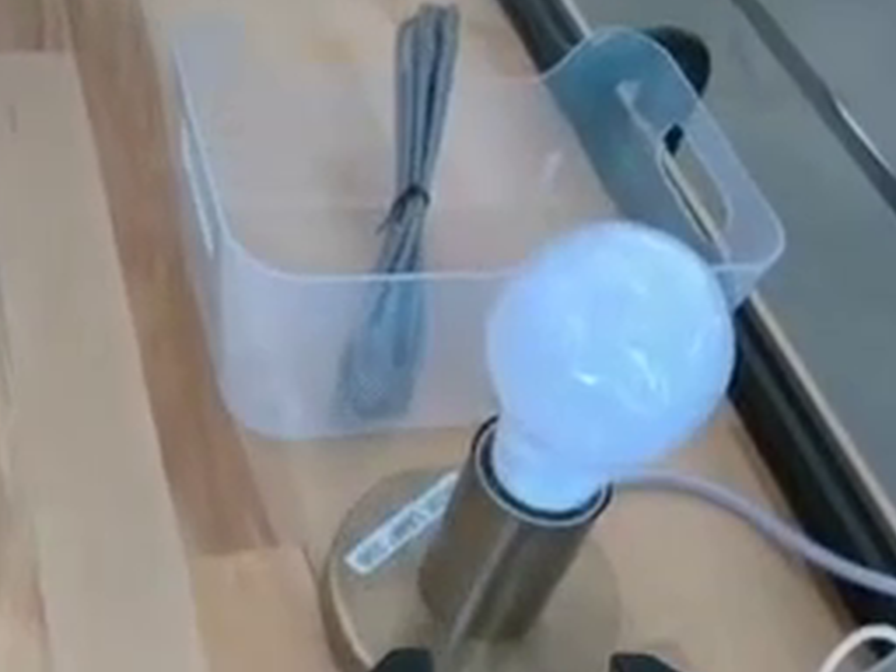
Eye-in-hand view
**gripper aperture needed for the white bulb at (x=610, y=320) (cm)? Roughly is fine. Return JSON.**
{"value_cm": 6}

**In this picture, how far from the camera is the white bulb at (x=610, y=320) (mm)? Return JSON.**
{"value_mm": 248}

